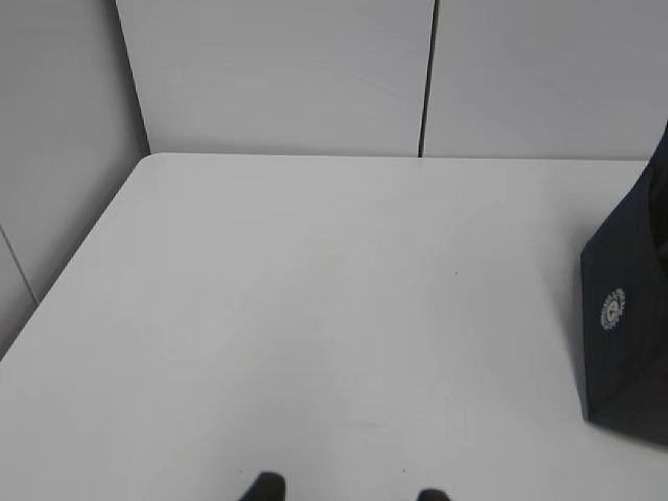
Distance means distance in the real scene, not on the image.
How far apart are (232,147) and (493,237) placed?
0.422m

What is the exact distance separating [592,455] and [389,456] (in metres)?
0.160

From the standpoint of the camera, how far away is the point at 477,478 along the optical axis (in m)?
0.398

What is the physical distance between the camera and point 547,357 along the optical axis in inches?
19.07

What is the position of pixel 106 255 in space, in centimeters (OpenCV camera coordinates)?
(-26.8, 2.6, 61.3)

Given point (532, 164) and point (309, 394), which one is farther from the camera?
point (532, 164)

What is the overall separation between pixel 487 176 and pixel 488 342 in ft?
0.997

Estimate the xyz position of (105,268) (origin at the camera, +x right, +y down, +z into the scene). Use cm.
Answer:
(-26.1, 4.0, 59.5)

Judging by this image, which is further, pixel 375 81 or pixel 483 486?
pixel 375 81

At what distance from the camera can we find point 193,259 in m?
0.605

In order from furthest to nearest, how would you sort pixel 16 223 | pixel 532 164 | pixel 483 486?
pixel 532 164, pixel 16 223, pixel 483 486

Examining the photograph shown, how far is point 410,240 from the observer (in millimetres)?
624

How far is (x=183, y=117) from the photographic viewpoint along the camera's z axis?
2.556 feet

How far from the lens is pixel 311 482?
1.303ft

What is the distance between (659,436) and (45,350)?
0.543 metres

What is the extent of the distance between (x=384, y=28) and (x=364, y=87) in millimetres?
84

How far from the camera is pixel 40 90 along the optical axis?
1.855 feet

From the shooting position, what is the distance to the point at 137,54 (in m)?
0.719

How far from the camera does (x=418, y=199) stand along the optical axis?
2.264 ft

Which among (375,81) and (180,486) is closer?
(180,486)

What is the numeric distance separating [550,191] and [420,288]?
0.268 meters

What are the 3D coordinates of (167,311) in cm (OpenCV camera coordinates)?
(-17.3, 8.2, 54.0)

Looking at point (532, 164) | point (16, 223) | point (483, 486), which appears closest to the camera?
point (483, 486)
